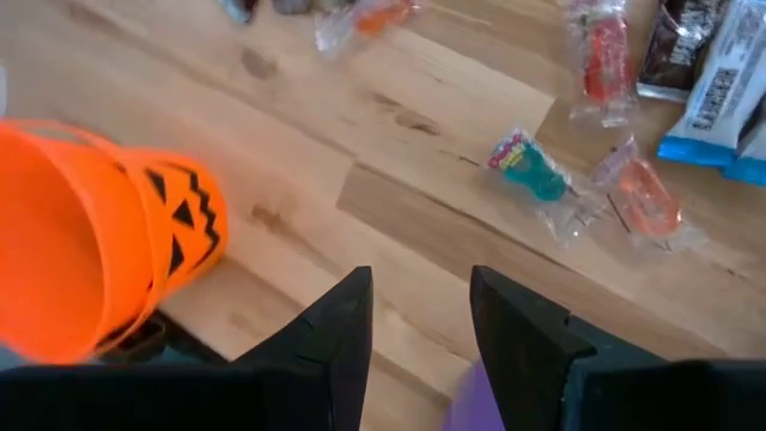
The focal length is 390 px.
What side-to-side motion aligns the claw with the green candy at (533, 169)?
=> right: 76 mm
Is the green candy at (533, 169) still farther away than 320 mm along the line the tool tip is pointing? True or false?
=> false
